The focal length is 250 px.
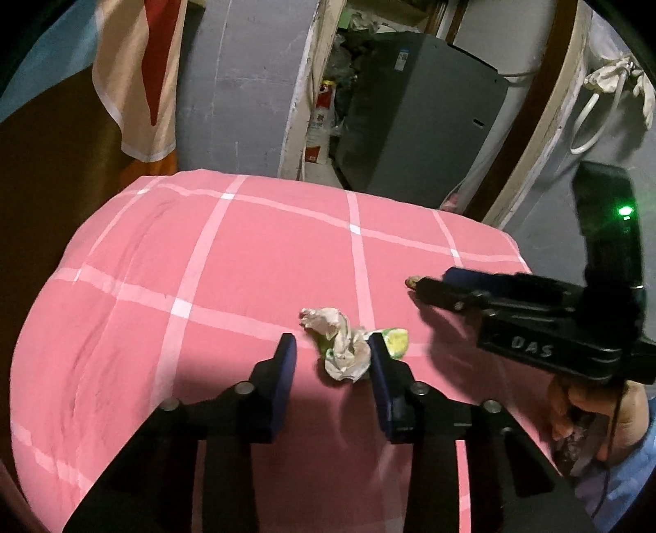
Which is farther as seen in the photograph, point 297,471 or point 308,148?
point 308,148

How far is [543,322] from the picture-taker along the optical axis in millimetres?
85

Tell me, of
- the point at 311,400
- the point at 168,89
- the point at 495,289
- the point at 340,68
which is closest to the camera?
the point at 311,400

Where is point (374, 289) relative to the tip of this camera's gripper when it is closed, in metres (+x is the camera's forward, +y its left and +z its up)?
(0.040, -0.031, 0.026)

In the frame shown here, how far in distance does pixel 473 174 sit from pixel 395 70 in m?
0.573

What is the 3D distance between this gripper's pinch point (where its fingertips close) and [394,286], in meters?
0.072

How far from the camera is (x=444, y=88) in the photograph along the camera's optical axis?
66.4 centimetres

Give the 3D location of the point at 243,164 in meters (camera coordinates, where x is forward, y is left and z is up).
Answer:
(0.488, 0.189, 0.244)

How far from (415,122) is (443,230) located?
2.539 ft

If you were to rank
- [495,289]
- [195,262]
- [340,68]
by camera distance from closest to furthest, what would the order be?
[195,262] → [495,289] → [340,68]

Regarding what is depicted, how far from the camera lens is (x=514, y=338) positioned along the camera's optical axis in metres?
0.089

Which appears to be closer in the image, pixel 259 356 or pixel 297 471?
pixel 297 471

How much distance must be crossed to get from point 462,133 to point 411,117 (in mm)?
267

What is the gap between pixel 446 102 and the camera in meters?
0.714

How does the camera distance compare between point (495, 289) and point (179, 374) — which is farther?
point (495, 289)

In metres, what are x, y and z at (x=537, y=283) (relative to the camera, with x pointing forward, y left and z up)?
(0.140, -0.155, -0.006)

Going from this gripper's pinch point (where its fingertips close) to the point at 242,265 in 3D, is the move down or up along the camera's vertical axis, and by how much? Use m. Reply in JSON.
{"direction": "up", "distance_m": 0.041}

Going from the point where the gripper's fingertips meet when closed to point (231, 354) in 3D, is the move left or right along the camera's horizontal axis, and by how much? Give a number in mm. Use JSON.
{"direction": "left", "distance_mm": 46}

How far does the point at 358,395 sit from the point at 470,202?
0.989 m

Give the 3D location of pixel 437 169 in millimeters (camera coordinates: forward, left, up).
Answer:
(964, -474, 467)

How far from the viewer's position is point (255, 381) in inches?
3.30

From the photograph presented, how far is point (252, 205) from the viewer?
180 mm

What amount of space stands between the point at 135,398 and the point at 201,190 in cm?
15.8

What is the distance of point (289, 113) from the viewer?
424 mm

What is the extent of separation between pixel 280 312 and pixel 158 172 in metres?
0.320

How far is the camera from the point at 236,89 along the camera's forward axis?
355mm

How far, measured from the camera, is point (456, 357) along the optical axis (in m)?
0.149
